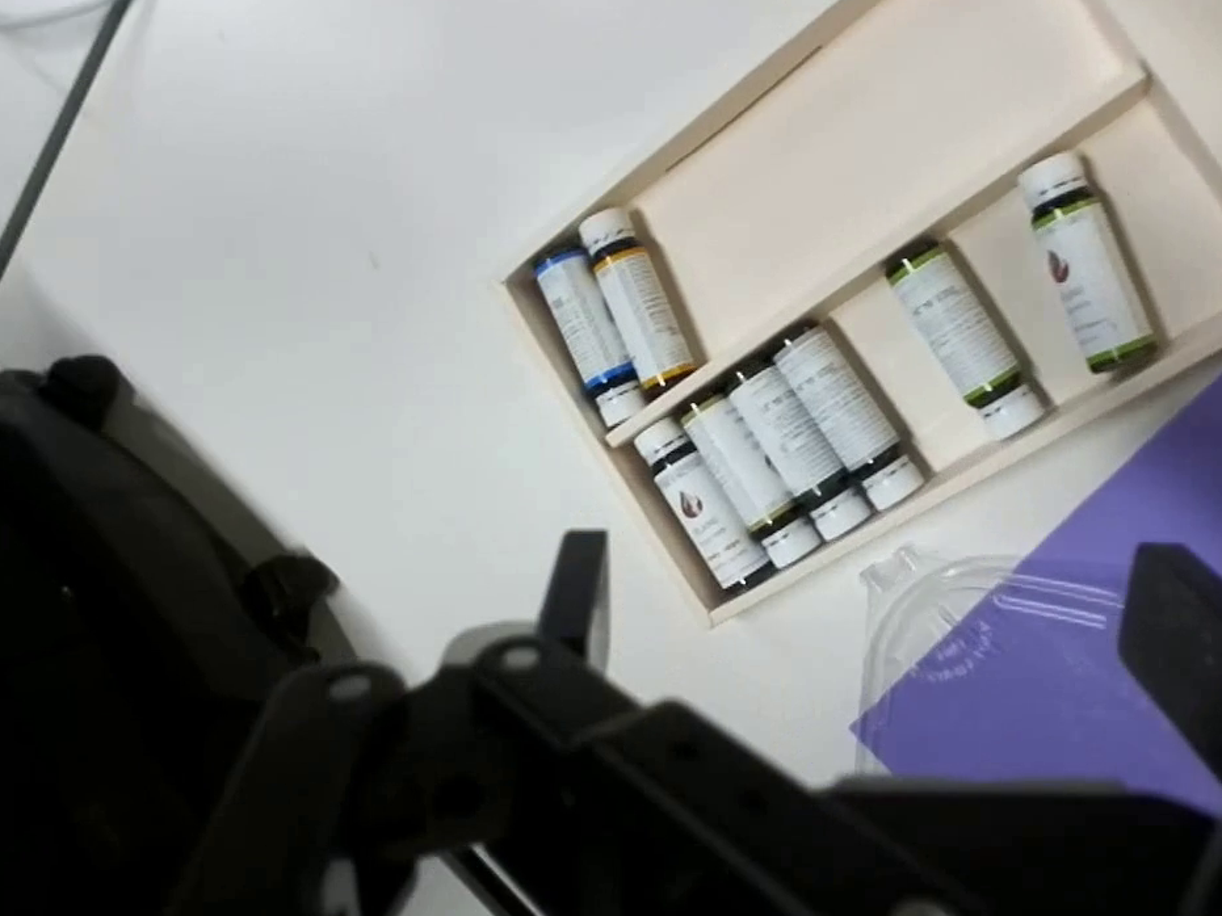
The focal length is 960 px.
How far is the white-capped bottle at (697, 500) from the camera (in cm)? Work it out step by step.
True span: about 7.9 cm
Edge pixels: (651, 427), (752, 585)
Span in pixels = sqrt((752 - 651)^2 + (585 - 427)^2) = 188 px
Distance from the camera = focal length * true span / span in pixels = 960 * 7.9 / 188 = 40.3 cm
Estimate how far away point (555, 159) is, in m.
0.433
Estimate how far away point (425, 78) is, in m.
0.448
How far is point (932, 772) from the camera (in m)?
0.414
